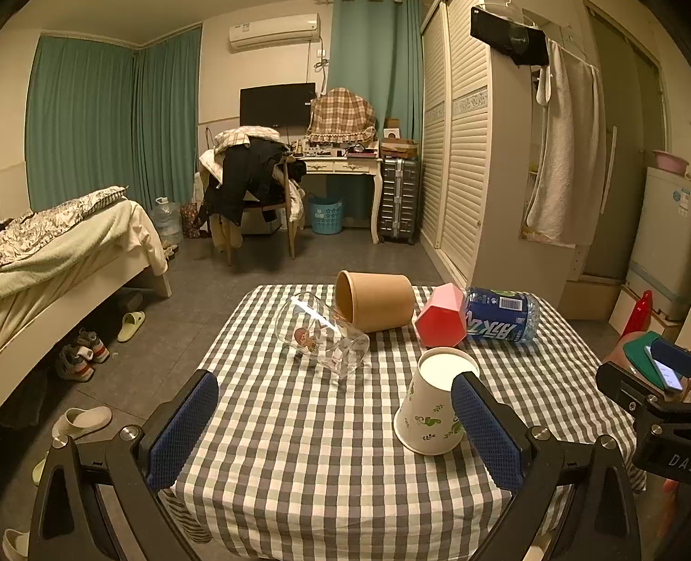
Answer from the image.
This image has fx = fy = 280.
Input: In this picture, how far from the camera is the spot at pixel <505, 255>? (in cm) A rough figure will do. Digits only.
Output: 115
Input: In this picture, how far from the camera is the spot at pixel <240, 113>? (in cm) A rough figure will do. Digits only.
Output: 226
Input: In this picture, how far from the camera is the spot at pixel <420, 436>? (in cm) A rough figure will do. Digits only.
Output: 21
